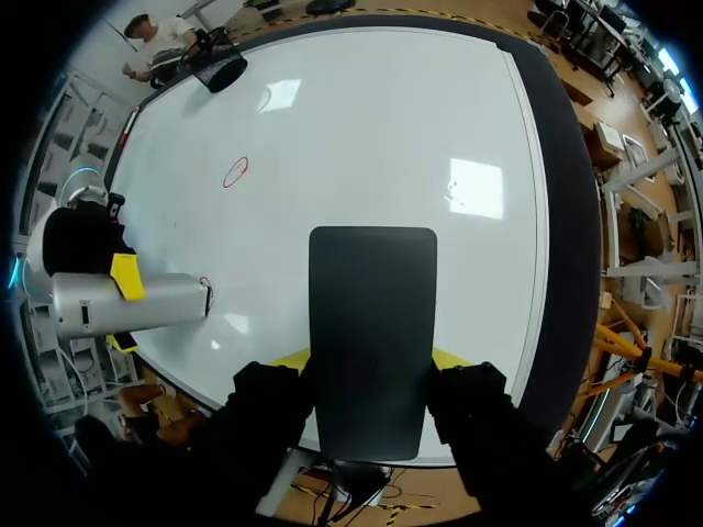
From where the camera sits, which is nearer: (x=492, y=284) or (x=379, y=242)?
(x=379, y=242)

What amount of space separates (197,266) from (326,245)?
0.776ft

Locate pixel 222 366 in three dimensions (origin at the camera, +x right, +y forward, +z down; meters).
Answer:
(-0.172, 0.221, 0.123)

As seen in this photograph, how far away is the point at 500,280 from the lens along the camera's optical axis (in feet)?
0.609

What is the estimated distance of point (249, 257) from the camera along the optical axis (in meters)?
0.218

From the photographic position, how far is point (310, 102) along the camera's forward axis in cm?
21.8

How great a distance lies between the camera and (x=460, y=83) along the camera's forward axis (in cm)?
19.7

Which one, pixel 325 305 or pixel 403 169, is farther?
pixel 403 169

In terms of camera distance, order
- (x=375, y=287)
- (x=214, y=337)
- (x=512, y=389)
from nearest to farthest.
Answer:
(x=375, y=287) < (x=512, y=389) < (x=214, y=337)

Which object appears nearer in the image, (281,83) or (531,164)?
(531,164)

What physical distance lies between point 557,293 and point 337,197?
0.800ft

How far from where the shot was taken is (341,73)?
0.216 m

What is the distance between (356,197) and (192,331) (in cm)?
26.1

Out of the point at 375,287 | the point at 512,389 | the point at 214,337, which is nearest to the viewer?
the point at 375,287

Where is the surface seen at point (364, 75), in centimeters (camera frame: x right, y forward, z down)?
(-0.1, 21.2, -22.9)

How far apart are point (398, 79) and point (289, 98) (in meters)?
0.134

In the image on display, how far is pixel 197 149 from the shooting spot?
24.0cm

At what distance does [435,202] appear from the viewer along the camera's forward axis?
19.6cm

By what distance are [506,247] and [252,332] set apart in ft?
0.874

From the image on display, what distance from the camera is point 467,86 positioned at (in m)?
0.196

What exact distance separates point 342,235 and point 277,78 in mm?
308

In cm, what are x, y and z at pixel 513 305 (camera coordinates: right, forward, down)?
(13.9, 18.3, 3.9)

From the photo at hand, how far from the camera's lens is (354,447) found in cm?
8.6
